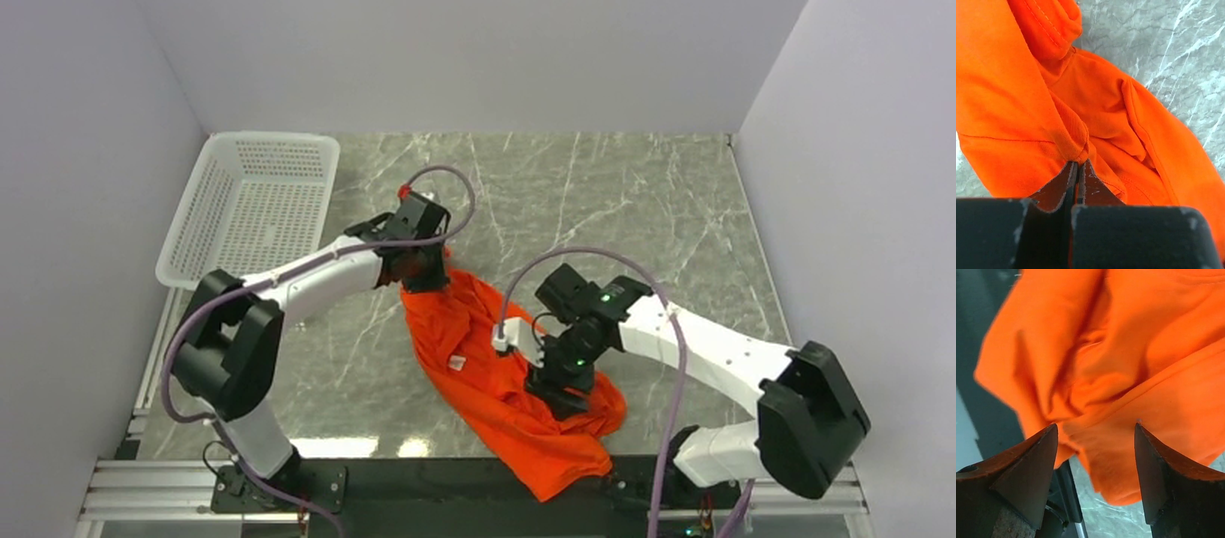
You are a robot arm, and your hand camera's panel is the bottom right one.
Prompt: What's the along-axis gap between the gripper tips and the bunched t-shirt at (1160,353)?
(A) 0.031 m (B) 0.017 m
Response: (A) 0.031 m

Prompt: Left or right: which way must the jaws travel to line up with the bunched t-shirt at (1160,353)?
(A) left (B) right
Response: (B) right

